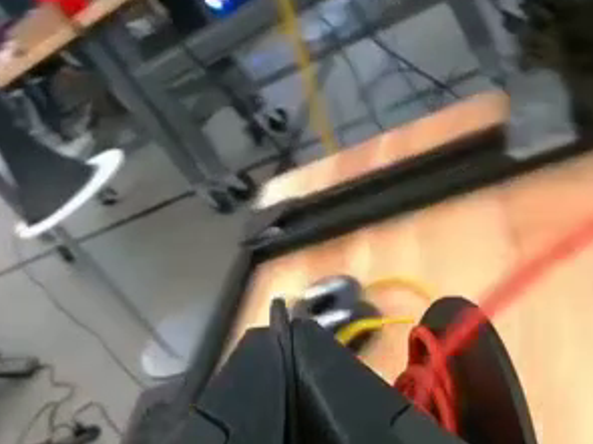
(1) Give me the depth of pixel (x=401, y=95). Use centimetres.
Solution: Pixel (x=401, y=95) sits about 229.6cm away.
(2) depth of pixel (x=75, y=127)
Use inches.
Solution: The camera is 137.5in from pixel (x=75, y=127).
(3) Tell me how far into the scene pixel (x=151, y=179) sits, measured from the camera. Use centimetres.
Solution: Roughly 364.8cm from the viewpoint.
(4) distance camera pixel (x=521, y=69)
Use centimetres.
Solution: Maybe 67.9cm.
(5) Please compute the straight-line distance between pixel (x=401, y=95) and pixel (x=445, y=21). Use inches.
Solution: I get 10.7in.
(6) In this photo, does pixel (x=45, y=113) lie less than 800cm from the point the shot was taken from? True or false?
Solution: True
